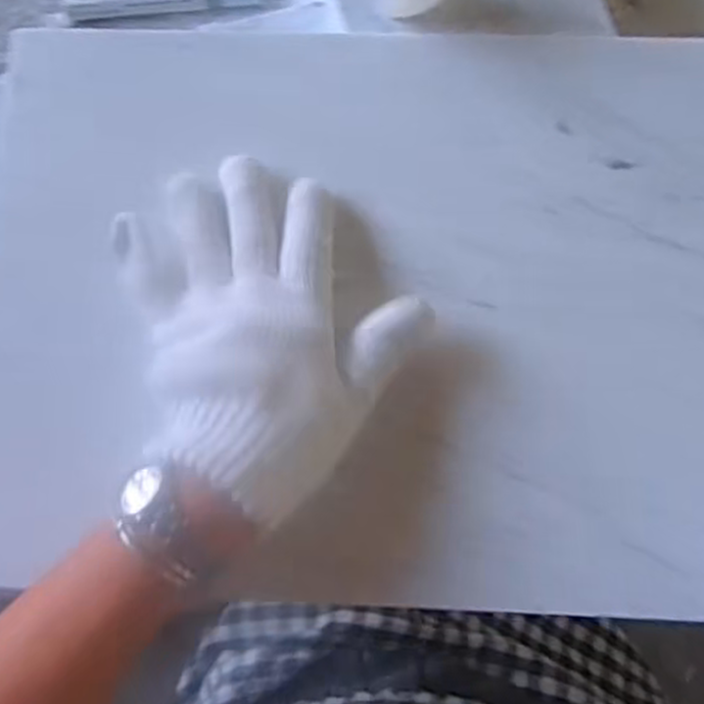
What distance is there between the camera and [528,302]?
1.374 feet

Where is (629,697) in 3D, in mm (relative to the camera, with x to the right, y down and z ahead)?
(190, 236, 567)

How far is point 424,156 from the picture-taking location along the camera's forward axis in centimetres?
41.9

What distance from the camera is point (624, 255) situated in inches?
16.33

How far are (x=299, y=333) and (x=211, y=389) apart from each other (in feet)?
0.157

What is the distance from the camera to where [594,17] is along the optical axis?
1.437 feet

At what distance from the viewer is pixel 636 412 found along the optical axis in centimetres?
41.0

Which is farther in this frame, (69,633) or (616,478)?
(616,478)

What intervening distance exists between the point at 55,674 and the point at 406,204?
0.905ft

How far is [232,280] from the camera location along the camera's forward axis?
374mm

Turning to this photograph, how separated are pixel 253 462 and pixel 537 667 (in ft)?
0.897

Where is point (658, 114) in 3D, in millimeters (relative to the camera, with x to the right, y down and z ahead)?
(166, -131, 418)

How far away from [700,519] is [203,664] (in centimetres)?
30.6

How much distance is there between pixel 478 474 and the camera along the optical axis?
40.7 centimetres

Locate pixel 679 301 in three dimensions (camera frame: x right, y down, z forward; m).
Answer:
(0.170, -0.029, 0.410)

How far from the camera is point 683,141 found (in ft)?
1.371

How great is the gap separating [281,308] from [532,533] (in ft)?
0.566

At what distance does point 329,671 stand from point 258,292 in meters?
0.234

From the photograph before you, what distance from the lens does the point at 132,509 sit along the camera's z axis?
0.323 m
